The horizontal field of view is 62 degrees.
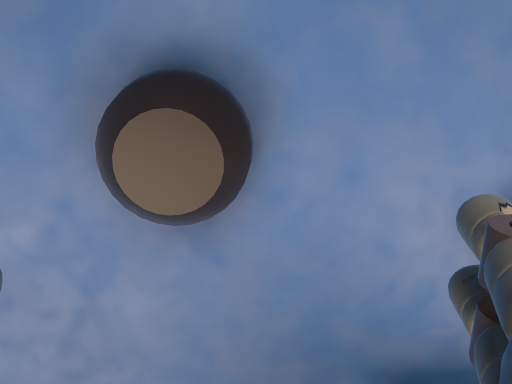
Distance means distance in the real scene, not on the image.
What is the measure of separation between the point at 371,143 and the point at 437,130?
1.79 inches

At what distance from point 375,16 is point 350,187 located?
0.111m

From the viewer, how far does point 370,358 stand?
0.346m

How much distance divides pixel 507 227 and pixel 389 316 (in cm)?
25.5

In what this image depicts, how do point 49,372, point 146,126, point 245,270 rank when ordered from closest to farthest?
point 146,126
point 245,270
point 49,372

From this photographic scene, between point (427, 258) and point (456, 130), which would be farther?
point (427, 258)

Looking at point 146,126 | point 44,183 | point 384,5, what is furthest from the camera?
point 44,183

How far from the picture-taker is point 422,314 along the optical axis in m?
0.335

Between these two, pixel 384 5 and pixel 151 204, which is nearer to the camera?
pixel 151 204

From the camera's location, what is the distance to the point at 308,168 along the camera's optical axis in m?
0.292

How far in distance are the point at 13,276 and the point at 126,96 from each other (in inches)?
6.76

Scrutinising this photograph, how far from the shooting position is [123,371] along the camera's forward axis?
33.9 centimetres

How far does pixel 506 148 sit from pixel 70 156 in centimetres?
29.7

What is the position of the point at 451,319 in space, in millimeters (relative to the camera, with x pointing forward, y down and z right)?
(338, 101, 156)

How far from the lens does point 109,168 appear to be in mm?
234

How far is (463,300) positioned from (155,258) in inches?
9.04

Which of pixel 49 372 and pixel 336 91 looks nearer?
pixel 336 91

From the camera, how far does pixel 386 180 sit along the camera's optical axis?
297 millimetres

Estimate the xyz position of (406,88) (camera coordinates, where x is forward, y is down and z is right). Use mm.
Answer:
(278, -68, 98)

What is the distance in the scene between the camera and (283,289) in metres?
0.321

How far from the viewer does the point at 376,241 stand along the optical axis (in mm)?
312

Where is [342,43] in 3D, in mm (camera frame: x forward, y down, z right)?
(267, -93, 54)

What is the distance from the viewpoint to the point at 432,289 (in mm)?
328
